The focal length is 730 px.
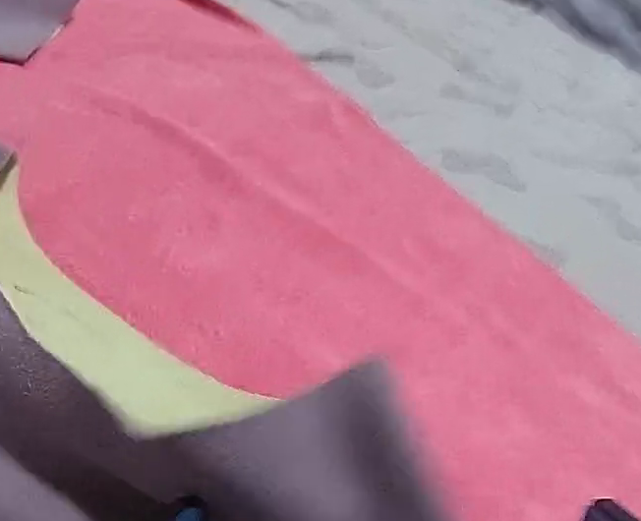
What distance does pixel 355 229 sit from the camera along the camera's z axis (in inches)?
13.60

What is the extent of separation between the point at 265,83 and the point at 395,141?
3.37 inches

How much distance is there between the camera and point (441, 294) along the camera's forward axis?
0.327 metres

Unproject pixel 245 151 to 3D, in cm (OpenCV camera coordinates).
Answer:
(-3.8, -5.5, 36.5)

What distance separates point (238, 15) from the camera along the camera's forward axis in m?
0.497

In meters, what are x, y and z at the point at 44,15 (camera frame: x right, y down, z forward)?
(-0.164, -0.146, 0.396)

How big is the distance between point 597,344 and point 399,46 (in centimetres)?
32.9

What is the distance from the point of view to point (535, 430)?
281mm

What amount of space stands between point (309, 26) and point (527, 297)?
0.298 meters

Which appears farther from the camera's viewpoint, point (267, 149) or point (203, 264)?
point (267, 149)

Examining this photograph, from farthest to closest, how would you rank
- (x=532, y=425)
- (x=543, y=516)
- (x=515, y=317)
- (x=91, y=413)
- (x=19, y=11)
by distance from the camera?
(x=19, y=11)
(x=515, y=317)
(x=532, y=425)
(x=543, y=516)
(x=91, y=413)

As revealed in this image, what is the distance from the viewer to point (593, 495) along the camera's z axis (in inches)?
10.28

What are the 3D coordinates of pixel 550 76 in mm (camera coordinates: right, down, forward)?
(215, -181, 667)

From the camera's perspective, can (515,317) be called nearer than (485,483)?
No

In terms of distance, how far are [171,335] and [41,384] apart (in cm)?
9.8

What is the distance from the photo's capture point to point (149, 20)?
1.503 ft

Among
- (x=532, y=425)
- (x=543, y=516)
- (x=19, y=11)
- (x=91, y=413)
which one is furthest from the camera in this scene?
(x=19, y=11)

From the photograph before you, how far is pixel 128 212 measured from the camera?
298 mm

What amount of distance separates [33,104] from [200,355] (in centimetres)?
17.1

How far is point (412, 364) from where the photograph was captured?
0.285 m

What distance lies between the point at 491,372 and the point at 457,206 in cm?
12.6

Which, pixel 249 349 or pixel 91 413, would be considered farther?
pixel 249 349

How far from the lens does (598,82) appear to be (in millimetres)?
718
